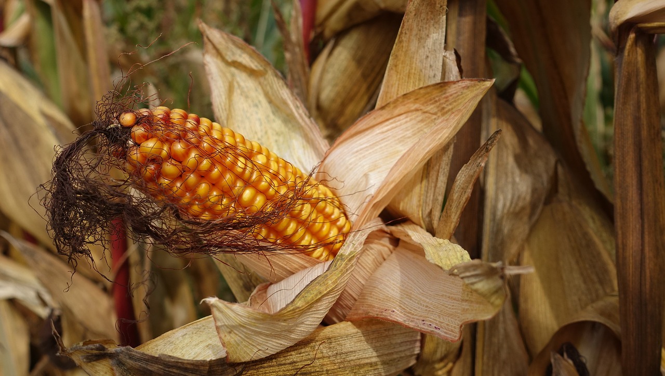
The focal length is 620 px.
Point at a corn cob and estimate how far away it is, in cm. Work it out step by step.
Pixel: (230, 178)
Endpoints: (118, 120), (348, 232)
Apparent size = √((348 - 118)² + (232 - 120)²) = 256 px
Actual size ≈ 14.5 cm
Distance from the camera = focal length · actual size / apparent size = 620 · 14.5 / 256 = 35.1 cm
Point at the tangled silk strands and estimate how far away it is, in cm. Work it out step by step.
Pixel: (186, 190)
Endpoints: (53, 169), (346, 217)
Apparent size = √((346 - 53)² + (217 - 169)²) = 297 px
Actual size ≈ 17.0 cm
Distance from the camera = focal length · actual size / apparent size = 620 · 17.0 / 297 = 35.5 cm
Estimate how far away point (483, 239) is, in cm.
45.3
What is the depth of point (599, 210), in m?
0.495
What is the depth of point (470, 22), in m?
0.420
